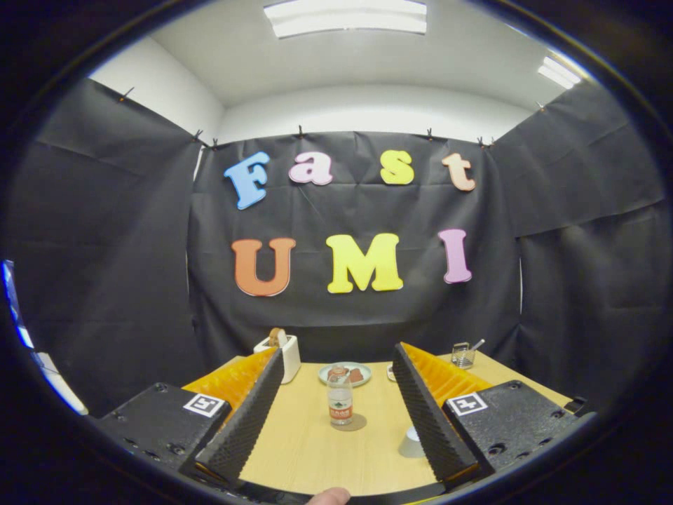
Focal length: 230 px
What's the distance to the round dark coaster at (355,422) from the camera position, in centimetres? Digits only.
44.5
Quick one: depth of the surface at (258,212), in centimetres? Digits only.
112.3
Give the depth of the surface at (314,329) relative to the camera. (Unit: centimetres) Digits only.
96.5
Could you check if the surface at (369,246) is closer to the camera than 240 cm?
yes
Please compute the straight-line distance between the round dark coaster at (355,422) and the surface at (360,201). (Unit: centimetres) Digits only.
107.0
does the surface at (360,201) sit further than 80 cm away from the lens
yes
